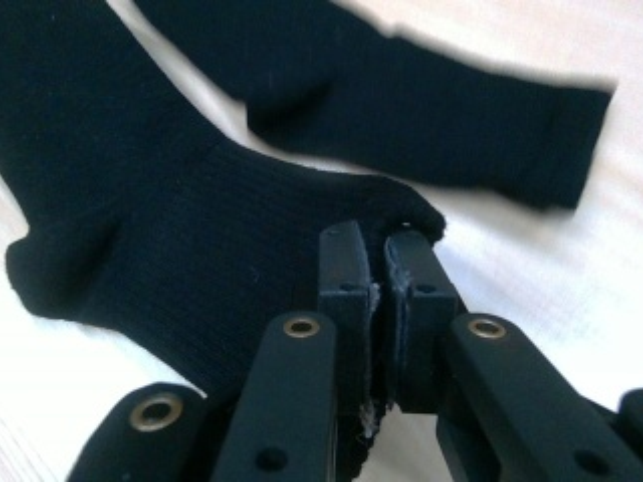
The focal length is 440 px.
the camera and point (414, 306) more than 0.096 m apart? Answer in JSON. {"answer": false}
Can you tell how far point (418, 41) is from the camera? Give it in metres. Answer in JSON. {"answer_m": 0.202}
Give me the direct distance from point (372, 109) to point (203, 155). Give it in metres. Answer in JSON. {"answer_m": 0.073}
